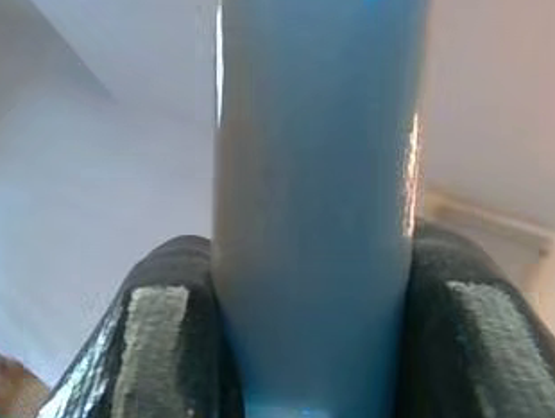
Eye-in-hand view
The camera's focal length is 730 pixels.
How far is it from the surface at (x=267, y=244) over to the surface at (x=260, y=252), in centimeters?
0.1 cm
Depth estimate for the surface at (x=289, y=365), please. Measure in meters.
0.073 m
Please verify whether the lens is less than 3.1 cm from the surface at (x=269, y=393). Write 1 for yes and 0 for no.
0
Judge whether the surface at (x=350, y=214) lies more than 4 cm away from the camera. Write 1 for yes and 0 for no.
1
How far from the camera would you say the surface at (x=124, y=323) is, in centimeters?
7.0 cm
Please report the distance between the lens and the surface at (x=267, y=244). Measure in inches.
2.9 in
